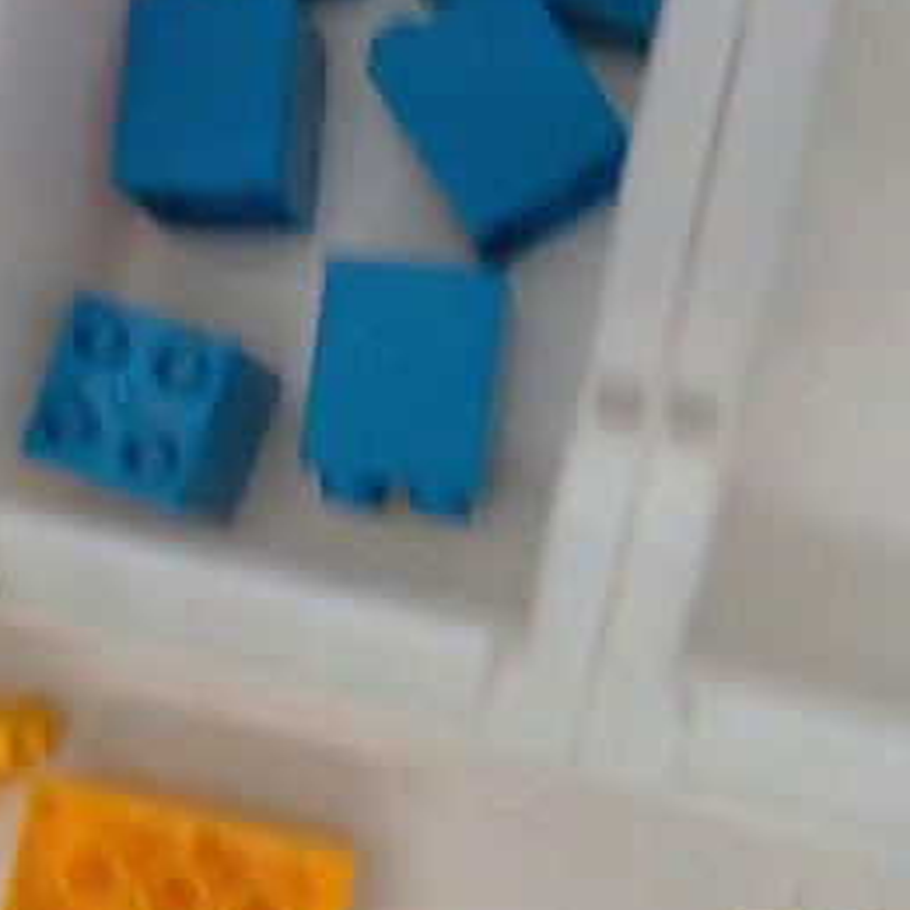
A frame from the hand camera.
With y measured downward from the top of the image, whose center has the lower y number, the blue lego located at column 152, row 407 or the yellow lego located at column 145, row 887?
The blue lego
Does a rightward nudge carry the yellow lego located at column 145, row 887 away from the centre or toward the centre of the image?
Toward the centre
